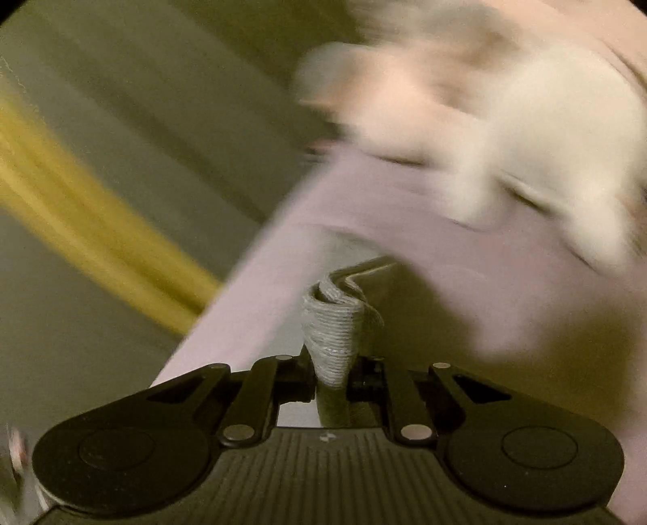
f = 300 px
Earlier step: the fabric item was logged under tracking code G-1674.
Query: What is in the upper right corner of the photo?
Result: It is a blurry, pale, soft-looking object that resembles a stuffed toy.
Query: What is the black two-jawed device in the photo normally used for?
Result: It is normally used for gripping and holding objects.
Query: Compute the depth of the spot at (364, 225) in camera coordinates. Report lengths in cm. Just the number.
Result: 38
Query: How much distance separates the camera from the point at (405, 502) in cm? Just the number.
Result: 4
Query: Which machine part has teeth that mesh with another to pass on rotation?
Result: A gear
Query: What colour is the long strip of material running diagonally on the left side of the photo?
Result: Yellow
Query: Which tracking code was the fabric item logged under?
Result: The fabric item was logged under tracking code G-1674.
